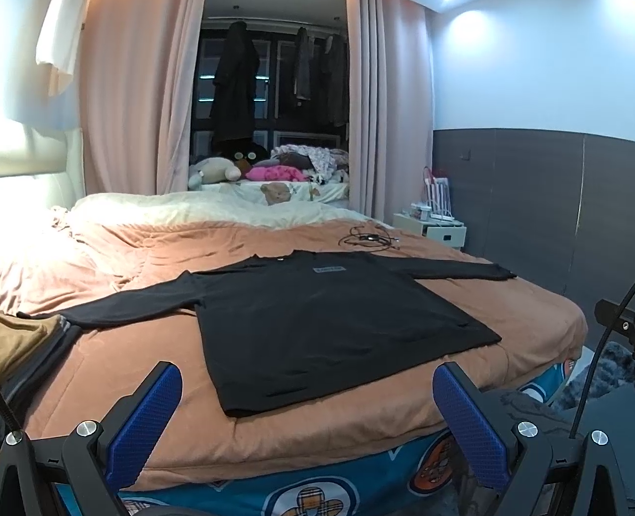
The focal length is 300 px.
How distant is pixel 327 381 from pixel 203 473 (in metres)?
0.208

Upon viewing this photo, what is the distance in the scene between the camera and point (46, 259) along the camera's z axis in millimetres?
600

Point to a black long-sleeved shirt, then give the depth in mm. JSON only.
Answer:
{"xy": [327, 321], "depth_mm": 569}

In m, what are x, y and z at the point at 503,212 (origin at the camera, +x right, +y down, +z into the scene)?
(1.190, -0.304, 1.657)

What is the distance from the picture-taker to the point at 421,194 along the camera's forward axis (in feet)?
7.147

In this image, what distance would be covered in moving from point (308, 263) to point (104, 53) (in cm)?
161.5

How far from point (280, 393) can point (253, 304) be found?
0.296 m

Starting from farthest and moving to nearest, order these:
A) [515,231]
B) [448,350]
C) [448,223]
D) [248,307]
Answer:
[448,223] > [515,231] > [248,307] > [448,350]

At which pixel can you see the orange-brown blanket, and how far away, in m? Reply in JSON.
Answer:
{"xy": [537, 317], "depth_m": 0.605}

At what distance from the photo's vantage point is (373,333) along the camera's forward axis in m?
0.528

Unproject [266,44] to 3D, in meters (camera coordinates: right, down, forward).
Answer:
(-0.453, -2.019, 2.305)

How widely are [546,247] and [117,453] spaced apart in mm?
1895

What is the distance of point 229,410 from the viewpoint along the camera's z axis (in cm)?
31.7

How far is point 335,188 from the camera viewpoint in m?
2.103

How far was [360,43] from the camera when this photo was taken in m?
1.685

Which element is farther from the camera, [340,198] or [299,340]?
[340,198]

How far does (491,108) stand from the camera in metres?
1.613

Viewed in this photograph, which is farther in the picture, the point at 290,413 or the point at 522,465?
the point at 290,413

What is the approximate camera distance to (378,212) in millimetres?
2103
